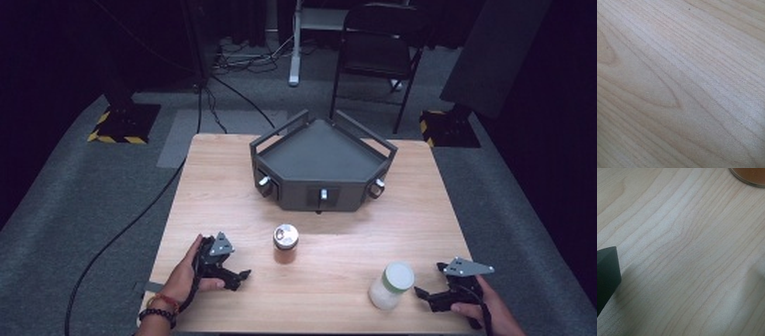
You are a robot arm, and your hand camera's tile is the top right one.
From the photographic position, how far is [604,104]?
0.386 feet

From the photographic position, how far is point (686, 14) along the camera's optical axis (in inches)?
5.50

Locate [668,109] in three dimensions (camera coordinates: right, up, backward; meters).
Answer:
(-0.007, -0.013, -0.116)

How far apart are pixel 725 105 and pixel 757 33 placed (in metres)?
0.050

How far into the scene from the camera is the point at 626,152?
0.108 m

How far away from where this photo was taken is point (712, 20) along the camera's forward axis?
0.451ft

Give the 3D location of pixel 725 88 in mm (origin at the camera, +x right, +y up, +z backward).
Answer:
(24, -2, -120)

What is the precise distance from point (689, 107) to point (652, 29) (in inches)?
2.17

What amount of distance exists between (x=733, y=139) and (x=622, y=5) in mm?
108

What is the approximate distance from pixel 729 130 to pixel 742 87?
24mm

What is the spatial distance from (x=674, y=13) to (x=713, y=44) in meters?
0.034

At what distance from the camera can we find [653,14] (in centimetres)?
14.0

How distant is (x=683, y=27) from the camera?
136mm

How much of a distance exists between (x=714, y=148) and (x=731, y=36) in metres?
0.065

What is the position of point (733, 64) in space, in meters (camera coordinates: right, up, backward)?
(0.029, 0.011, -0.125)

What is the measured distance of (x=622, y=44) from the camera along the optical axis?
132 mm

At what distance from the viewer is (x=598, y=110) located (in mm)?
116

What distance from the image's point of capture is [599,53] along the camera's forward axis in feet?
0.428
